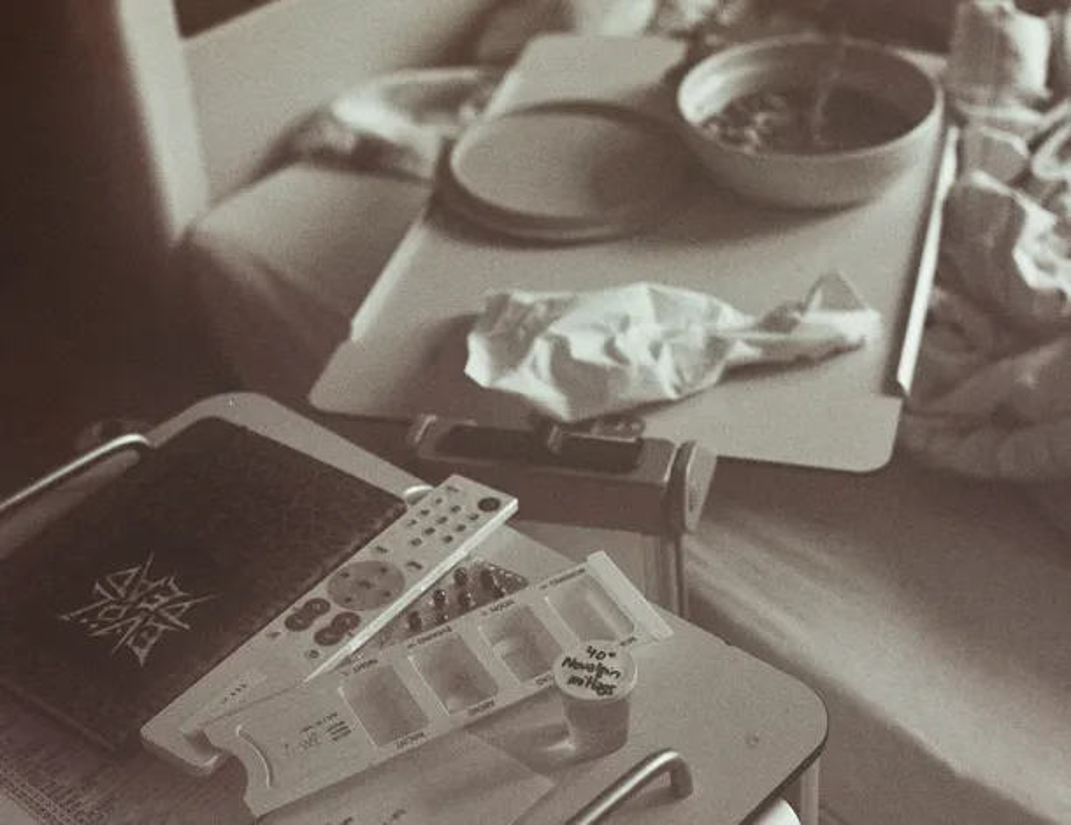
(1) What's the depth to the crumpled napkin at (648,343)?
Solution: About 1.186 metres.
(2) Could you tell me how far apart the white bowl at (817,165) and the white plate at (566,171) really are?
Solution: About 0.167 metres.
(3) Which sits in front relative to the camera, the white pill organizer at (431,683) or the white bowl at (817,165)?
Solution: The white pill organizer.
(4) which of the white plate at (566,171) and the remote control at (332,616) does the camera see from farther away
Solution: The white plate.
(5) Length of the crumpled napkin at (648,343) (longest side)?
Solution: About 0.236 metres.
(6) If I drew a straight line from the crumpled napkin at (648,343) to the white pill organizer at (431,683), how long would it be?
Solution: About 0.267 metres.
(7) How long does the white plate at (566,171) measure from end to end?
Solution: About 0.157 metres.
